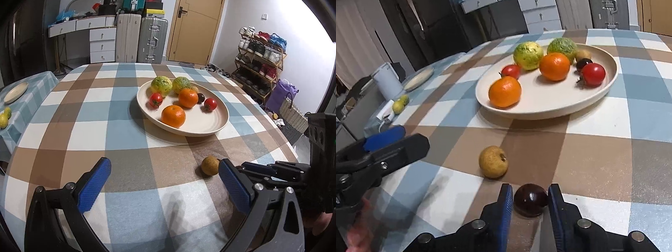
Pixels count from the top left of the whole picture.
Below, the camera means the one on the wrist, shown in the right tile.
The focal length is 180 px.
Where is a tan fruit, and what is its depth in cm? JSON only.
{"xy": [493, 162], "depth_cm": 17.0}
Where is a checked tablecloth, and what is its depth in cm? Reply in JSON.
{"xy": [652, 149], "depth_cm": 15.9}
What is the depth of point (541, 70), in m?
0.26
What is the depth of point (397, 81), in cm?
99.0
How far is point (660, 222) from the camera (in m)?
0.11
